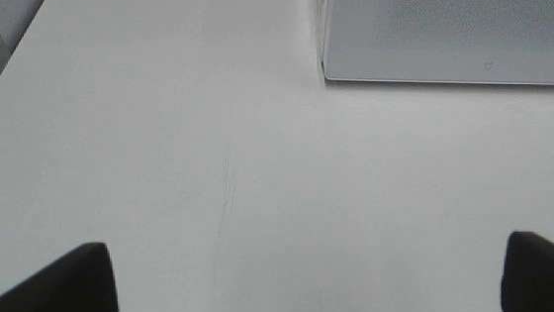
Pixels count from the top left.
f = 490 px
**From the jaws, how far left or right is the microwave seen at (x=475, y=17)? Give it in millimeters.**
right 162 mm

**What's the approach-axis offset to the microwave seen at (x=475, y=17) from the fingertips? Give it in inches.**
approximately 15.4 in

